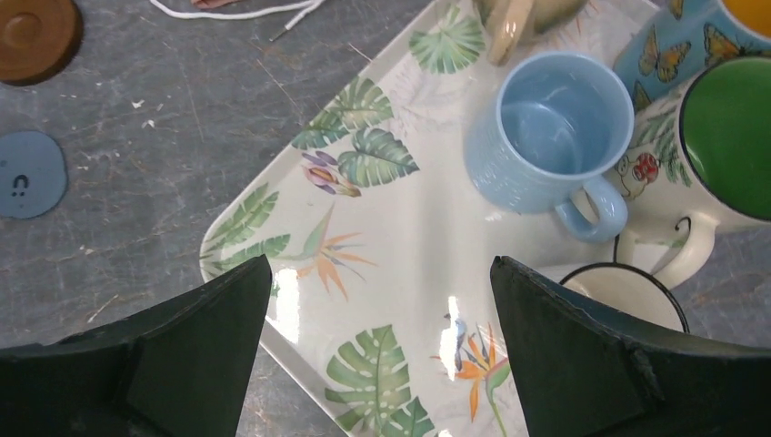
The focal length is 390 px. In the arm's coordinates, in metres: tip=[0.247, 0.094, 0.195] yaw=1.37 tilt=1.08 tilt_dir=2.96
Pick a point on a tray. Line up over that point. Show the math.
Tray: pixel (378, 232)
Where the gripper would land: (392, 281)
Offset right in the picture: about -0.012 m
Offset up in the picture: about 0.042 m
Picture right, in the arm's axes = (cos(yaw), sin(yaw)) = (cos(1.37), sin(1.37)) = (0.199, 0.980)
Picture up, in the arm's axes = (-sin(yaw), cos(yaw)) = (-0.980, 0.199)
Move = offset right * picture right + offset up * picture up = -0.012 * (0.199, 0.980) + 0.042 * (-0.980, 0.199) = (-0.044, -0.003) m
Target = tip + move = (0.247, 0.094) + (-0.044, -0.003) = (0.203, 0.091) m
Length of the move = sqrt((-0.044)^2 + (-0.003)^2) = 0.044 m
Lined up before the move (within 0.02 m)? 0.044 >= 0.02, so no
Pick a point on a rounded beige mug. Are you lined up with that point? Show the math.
Rounded beige mug: pixel (616, 284)
Where the gripper would land: (392, 281)
Offset right in the picture: about 0.138 m
Offset up in the picture: about -0.006 m
Picture right, in the arm's axes = (cos(yaw), sin(yaw)) = (cos(1.37), sin(1.37)) = (0.199, 0.980)
Picture up, in the arm's axes = (-sin(yaw), cos(yaw)) = (-0.980, 0.199)
Move = offset right * picture right + offset up * picture up = 0.138 * (0.199, 0.980) + (-0.006) * (-0.980, 0.199) = (0.033, 0.134) m
Target = tip + move = (0.247, 0.094) + (0.033, 0.134) = (0.280, 0.228) m
Length of the move = sqrt(0.033^2 + 0.134^2) = 0.138 m
Lined up (within 0.02 m)? 0.138 >= 0.02, so no
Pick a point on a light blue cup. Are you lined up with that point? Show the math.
Light blue cup: pixel (550, 134)
Where the gripper would land: (392, 281)
Offset right in the picture: about 0.136 m
Offset up in the picture: about 0.124 m
Picture right, in the arm's axes = (cos(yaw), sin(yaw)) = (cos(1.37), sin(1.37)) = (0.199, 0.980)
Picture up, in the arm's axes = (-sin(yaw), cos(yaw)) = (-0.980, 0.199)
Move = offset right * picture right + offset up * picture up = 0.136 * (0.199, 0.980) + 0.124 * (-0.980, 0.199) = (-0.094, 0.158) m
Target = tip + move = (0.247, 0.094) + (-0.094, 0.158) = (0.153, 0.252) m
Length of the move = sqrt((-0.094)^2 + 0.158^2) = 0.184 m
Lined up (within 0.02 m)? 0.184 >= 0.02, so no
